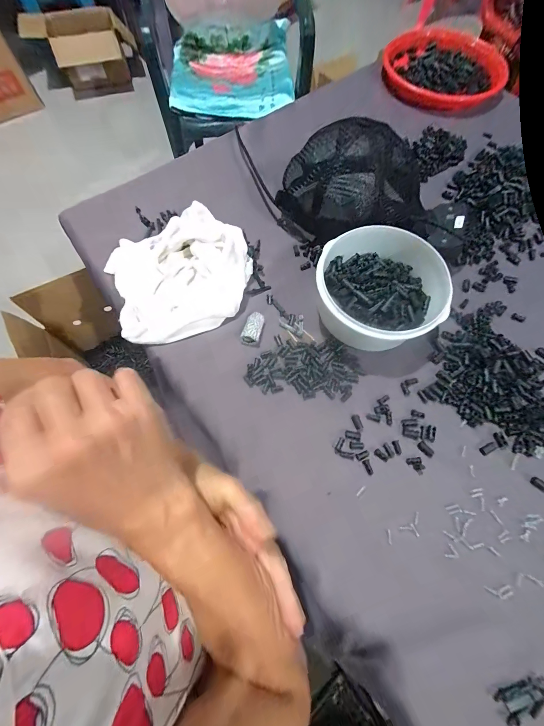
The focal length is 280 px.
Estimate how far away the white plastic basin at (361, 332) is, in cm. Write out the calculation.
Opposite edges: (316, 287), (452, 287)
Physical size: about 18.4 cm
Apparent size = 452 - 316 = 136 px
Depth = focal length * physical size / apparent size = 280 * 18.4 / 136 = 37.9 cm
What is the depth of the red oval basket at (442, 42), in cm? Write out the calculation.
Opposite edges: (381, 60), (508, 78)
Physical size: about 26.1 cm
Apparent size = sqrt((508 - 381)^2 + (78 - 60)^2) = 128 px
Depth = focal length * physical size / apparent size = 280 * 26.1 / 128 = 57.1 cm
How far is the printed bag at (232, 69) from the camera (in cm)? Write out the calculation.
Opposite edges: (169, 85), (294, 86)
Physical size: about 38.1 cm
Apparent size = sqrt((294 - 169)^2 + (86 - 85)^2) = 125 px
Depth = focal length * physical size / apparent size = 280 * 38.1 / 125 = 85.3 cm
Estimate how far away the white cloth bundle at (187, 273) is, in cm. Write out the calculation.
Opposite edges: (116, 290), (248, 247)
Physical size: about 19.7 cm
Apparent size = sqrt((248 - 116)^2 + (290 - 247)^2) = 139 px
Depth = focal length * physical size / apparent size = 280 * 19.7 / 139 = 39.7 cm
